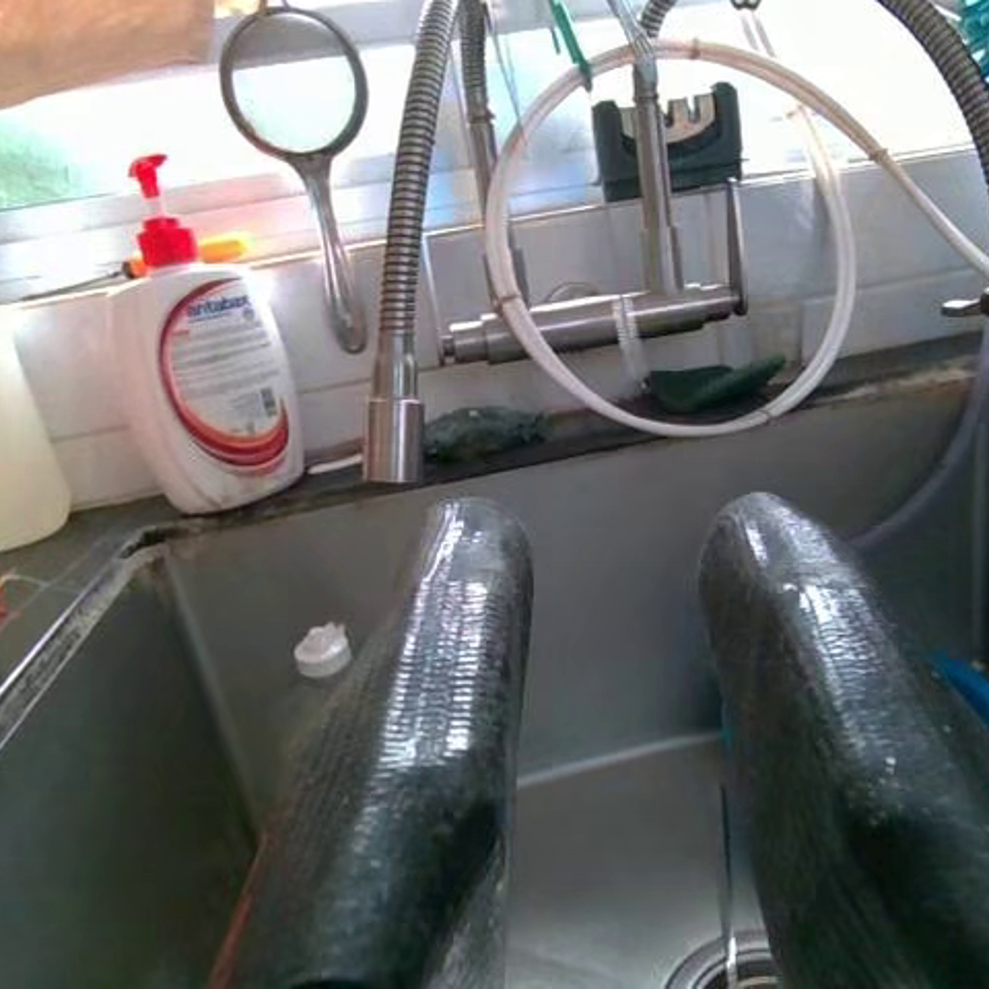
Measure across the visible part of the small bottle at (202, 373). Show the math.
Actual size ≈ 19.1 cm
Edges: (148, 156), (236, 506)
Size in the image = √((236 − 148)² + (506 − 156)²) = 361 px
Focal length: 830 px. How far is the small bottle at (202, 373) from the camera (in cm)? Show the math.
Distance from the camera = focal length × actual size ÷ size in the image = 830 × 19.1 ÷ 361 = 43.9 cm
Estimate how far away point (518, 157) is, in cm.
45.5
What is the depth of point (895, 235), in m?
0.55
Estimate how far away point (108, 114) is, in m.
0.53
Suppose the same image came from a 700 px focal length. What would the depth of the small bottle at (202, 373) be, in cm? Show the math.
Distance from the camera = focal length × actual size ÷ size in the image = 700 × 19.1 ÷ 361 = 37.0 cm
